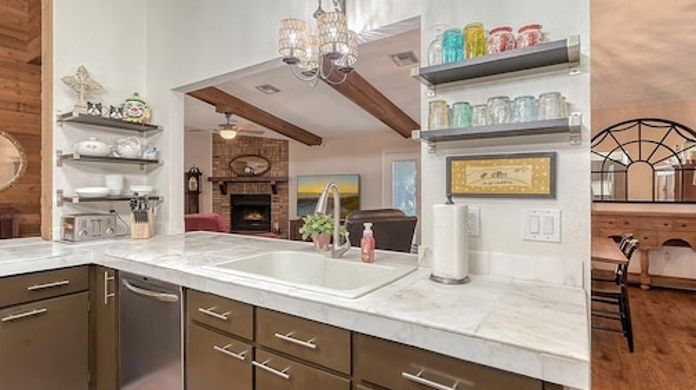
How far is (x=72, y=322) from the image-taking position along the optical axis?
1.86 metres

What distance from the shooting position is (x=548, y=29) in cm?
139

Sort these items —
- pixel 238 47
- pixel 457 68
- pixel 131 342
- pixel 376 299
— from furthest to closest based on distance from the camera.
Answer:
pixel 238 47, pixel 131 342, pixel 457 68, pixel 376 299

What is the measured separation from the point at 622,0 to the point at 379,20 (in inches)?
72.8

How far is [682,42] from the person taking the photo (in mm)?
3072

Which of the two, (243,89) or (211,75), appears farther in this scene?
(243,89)

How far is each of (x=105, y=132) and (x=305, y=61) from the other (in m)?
1.73

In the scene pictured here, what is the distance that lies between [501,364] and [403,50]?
2.78m

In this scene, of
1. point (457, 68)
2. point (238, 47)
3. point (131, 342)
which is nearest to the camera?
point (457, 68)

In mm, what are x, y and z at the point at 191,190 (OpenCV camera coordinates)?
(-3359, -106, 7803)

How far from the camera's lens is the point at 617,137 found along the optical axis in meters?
4.85

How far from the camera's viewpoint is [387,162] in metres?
6.83

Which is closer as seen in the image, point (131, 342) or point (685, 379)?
point (131, 342)

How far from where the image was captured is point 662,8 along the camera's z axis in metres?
2.57

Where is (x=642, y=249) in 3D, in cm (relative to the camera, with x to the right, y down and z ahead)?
(351, 65, 454)

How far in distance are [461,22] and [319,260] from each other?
4.12 ft

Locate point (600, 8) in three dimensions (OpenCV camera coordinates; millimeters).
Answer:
(1718, -1272, 2579)

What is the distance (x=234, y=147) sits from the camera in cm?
806

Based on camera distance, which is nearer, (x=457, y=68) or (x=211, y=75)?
(x=457, y=68)

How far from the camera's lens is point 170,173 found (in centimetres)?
272

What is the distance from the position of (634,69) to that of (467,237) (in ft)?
11.5

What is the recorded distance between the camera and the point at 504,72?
1459 millimetres

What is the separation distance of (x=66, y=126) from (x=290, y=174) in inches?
215
